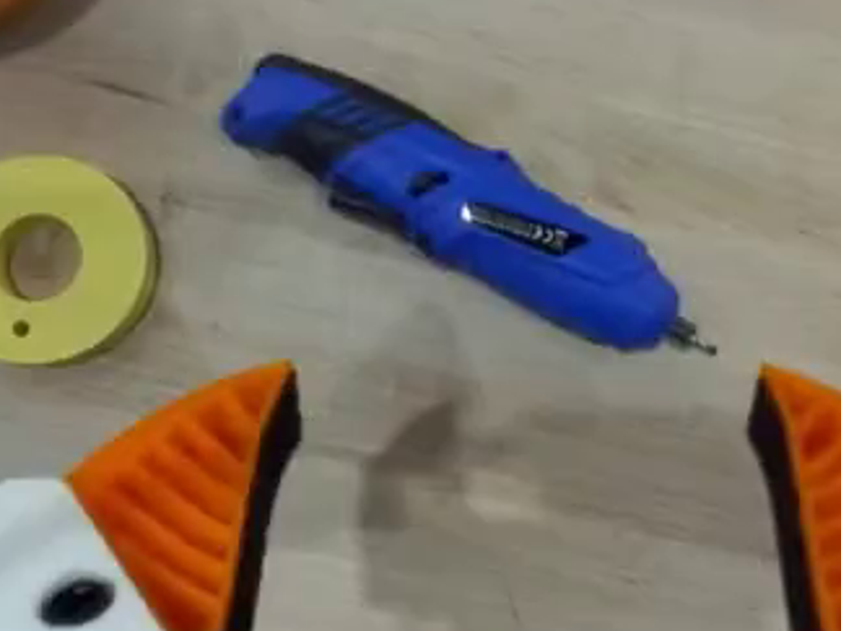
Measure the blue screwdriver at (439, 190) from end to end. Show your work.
Actual size ≈ 21.5 cm
Edge pixels: (244, 88), (695, 324)
Apparent size = sqrt((695 - 244)^2 + (324 - 88)^2) = 509 px
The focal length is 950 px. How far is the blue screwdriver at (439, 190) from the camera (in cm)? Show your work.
Depth = focal length * actual size / apparent size = 950 * 21.5 / 509 = 40.1 cm
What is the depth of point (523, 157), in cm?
42.7
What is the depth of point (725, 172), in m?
0.431
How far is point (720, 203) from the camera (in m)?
0.429
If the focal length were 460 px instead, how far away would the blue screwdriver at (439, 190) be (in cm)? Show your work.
Depth = focal length * actual size / apparent size = 460 * 21.5 / 509 = 19.4 cm
